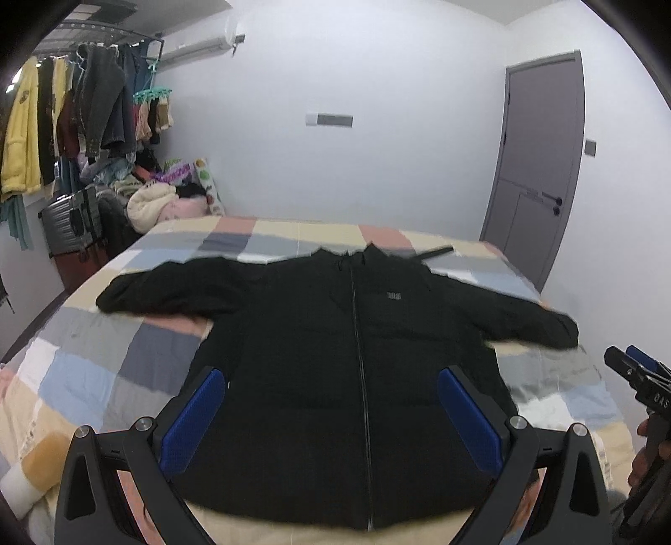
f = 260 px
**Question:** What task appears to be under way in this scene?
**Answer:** Handling or folding a garment

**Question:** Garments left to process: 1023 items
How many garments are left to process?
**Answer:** 1023 items

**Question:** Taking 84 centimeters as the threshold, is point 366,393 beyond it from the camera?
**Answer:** no

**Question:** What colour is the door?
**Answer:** The door is grey.

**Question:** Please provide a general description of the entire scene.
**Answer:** The photo shows a bedroom in which a jacket is spread out on a bed with a checked cover, with gripper jaws in the foreground. Clothes hang from a rack on the left, near a suitcase and a pile of fabric items. A closed door stands on the right, and the walls are white.

